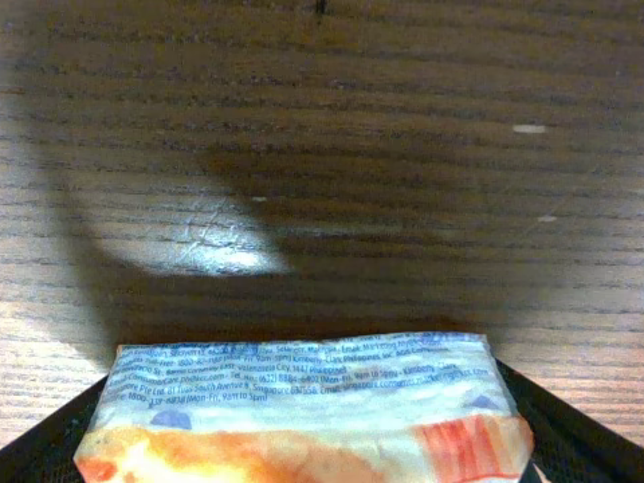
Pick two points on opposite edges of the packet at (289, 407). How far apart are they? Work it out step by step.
Actual span ≈ 7.0 cm
Edge pixels: (97, 407), (514, 407)
Span in pixels = 514 - 97 = 417 px
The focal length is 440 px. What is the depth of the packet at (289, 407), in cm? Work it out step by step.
Distance from the camera = focal length × actual span / span in pixels = 440 × 7.0 / 417 = 7.4 cm
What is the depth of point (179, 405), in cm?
7.1
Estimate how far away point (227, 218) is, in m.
0.076
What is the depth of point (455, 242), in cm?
7.9
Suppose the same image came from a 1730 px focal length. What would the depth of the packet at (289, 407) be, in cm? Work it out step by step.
Distance from the camera = focal length × actual span / span in pixels = 1730 × 7.0 / 417 = 29.0 cm
